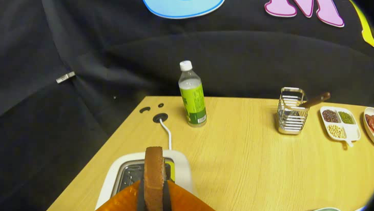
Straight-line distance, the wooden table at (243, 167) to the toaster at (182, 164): 0.217 m.
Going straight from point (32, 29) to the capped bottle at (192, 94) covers 0.816 m.
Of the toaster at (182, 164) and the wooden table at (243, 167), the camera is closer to the toaster.
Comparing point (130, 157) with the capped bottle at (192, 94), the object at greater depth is the capped bottle at (192, 94).
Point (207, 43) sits 0.547 m from the camera.
